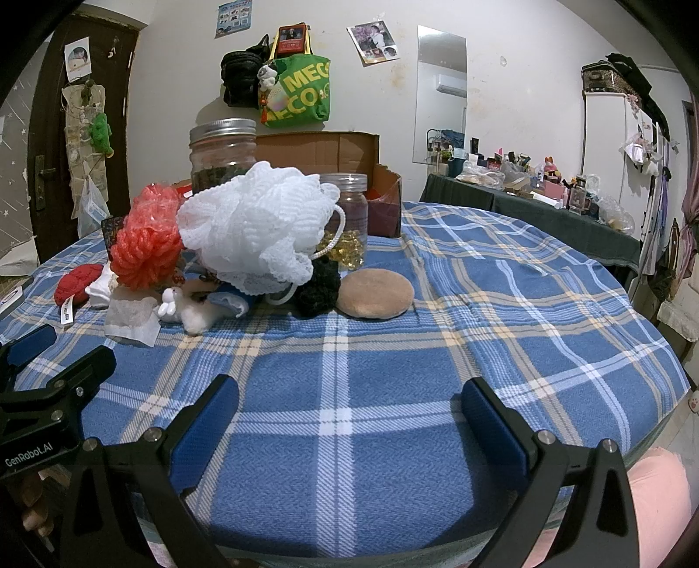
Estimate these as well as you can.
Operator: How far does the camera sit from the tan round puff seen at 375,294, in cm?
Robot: roughly 16.9 centimetres
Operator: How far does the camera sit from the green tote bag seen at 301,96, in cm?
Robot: roughly 92.7 centimetres
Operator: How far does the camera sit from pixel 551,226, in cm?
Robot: roughly 76.4 centimetres
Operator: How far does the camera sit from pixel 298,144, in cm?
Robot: roughly 45.8 centimetres
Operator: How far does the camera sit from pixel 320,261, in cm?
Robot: roughly 16.3 centimetres
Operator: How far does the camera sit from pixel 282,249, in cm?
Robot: roughly 12.4 centimetres
